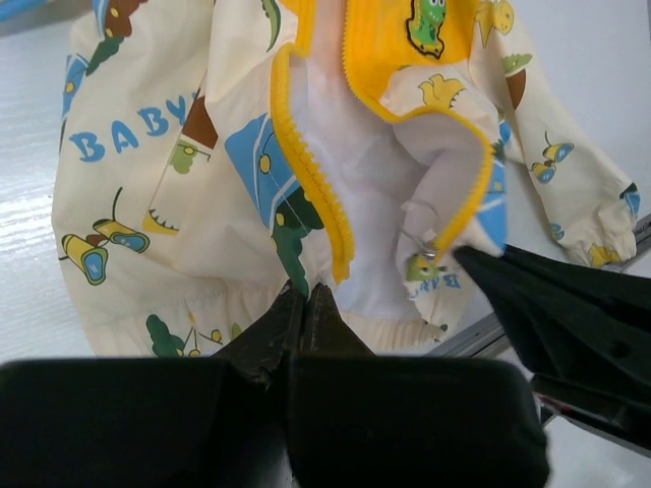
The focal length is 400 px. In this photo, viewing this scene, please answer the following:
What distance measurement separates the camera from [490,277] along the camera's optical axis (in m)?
0.195

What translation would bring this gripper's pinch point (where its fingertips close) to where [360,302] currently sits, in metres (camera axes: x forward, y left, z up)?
(0.127, -0.030, -0.021)

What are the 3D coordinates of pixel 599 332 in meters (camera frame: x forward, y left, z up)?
(0.163, -0.113, -0.035)

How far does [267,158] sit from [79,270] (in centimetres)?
14.9

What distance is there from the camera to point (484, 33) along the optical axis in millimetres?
338

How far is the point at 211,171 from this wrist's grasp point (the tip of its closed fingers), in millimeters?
115

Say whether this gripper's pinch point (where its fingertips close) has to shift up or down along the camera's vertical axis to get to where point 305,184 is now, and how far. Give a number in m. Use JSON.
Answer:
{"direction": "up", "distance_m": 0.037}

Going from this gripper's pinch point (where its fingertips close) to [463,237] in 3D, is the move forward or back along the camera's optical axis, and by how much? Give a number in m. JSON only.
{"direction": "forward", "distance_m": 0.051}

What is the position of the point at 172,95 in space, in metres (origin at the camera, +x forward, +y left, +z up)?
(0.222, 0.086, 0.085)

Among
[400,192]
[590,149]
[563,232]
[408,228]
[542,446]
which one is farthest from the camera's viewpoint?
[563,232]

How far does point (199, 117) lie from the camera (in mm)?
225

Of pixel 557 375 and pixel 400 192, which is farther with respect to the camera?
pixel 400 192

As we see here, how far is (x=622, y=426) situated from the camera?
0.553 ft

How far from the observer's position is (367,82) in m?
0.275

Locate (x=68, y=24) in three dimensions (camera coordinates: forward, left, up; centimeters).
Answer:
(21.8, 14.2, 12.3)

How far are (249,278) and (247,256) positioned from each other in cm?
1.5

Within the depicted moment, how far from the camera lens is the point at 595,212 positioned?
0.403m

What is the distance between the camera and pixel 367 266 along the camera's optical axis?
0.893 feet

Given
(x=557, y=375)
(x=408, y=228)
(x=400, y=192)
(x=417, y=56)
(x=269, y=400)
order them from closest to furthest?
(x=269, y=400)
(x=557, y=375)
(x=408, y=228)
(x=400, y=192)
(x=417, y=56)

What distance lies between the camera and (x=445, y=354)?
1.230 feet

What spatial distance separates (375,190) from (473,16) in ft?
0.624

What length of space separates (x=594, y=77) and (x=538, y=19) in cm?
11.9

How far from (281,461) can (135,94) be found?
210 mm

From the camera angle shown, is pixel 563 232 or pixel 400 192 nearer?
pixel 400 192

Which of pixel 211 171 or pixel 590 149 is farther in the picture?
pixel 590 149

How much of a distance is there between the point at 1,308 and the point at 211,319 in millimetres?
108

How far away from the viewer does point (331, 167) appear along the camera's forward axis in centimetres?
26.3
